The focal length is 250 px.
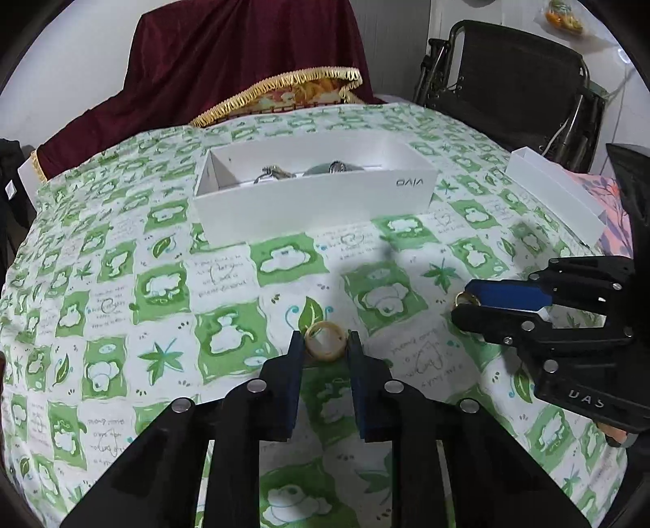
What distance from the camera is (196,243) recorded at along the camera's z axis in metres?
0.17

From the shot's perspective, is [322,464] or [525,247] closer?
[322,464]

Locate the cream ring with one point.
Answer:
(323, 341)

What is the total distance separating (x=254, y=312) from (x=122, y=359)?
0.09 metres

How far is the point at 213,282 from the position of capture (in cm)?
14.9

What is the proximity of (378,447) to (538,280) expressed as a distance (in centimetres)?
13.0

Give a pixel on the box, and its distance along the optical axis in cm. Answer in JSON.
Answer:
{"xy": [313, 202], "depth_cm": 16.7}

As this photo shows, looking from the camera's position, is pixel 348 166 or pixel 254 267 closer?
pixel 254 267

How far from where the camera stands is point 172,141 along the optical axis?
334 millimetres

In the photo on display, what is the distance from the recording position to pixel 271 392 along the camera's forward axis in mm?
77

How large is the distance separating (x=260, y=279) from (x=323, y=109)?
1.397 feet

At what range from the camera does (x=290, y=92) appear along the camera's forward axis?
40.3cm

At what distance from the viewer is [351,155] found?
0.24 m

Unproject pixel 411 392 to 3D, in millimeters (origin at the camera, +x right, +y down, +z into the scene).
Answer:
(28, 38, 73)

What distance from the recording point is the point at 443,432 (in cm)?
6.2

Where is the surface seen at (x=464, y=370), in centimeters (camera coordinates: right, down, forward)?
(7.7, 5.2, 11.6)

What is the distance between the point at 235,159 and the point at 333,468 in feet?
0.82

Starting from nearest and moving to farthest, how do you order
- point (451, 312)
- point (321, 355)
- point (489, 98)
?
point (321, 355) < point (451, 312) < point (489, 98)

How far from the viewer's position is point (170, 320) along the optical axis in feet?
0.42
